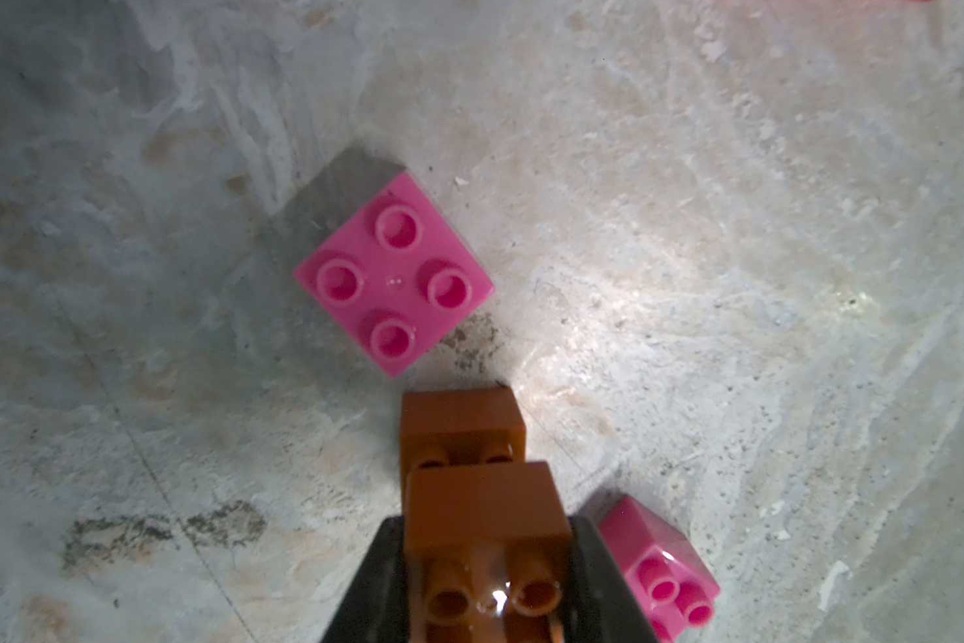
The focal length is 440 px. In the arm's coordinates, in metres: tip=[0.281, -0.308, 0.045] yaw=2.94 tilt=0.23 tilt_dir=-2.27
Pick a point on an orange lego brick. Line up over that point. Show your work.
Orange lego brick: pixel (488, 534)
Spot straight below the gripper: (483, 535)
Gap right in the image ≈ -0.001 m
Gap up in the image ≈ 0.013 m
Image right, in the arm's axes = (cos(yaw), sin(yaw)) = (cos(2.94), sin(2.94)) = (-0.980, 0.200)
Image up, in the arm's axes = (-sin(yaw), cos(yaw)) = (-0.200, -0.980)
Move = gap right × image right + gap up × image up = -0.001 × (-0.980, 0.200) + 0.013 × (-0.200, -0.980) = (-0.002, -0.013) m
New position = tip + move = (0.281, -0.308) + (-0.002, -0.013) = (0.279, -0.321) m
Distance to move = √((-0.002)² + (-0.013)²) = 0.013 m
Lined up already (within 0.02 m)? 0.013 < 0.02, so yes
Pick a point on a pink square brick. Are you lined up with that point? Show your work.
Pink square brick: pixel (393, 276)
Spot straight below the gripper: (483, 535)
Gap right in the image ≈ -0.019 m
Gap up in the image ≈ 0.051 m
Image right, in the arm's axes = (cos(yaw), sin(yaw)) = (cos(2.94), sin(2.94)) = (-0.980, 0.200)
Image up, in the arm's axes = (-sin(yaw), cos(yaw)) = (-0.200, -0.980)
Move = gap right × image right + gap up × image up = -0.019 × (-0.980, 0.200) + 0.051 × (-0.200, -0.980) = (0.008, -0.054) m
New position = tip + move = (0.281, -0.308) + (0.008, -0.054) = (0.289, -0.362) m
Distance to move = √(0.008² + (-0.054)²) = 0.055 m
Lined up (within 0.02 m)? 0.055 ≥ 0.02, so no
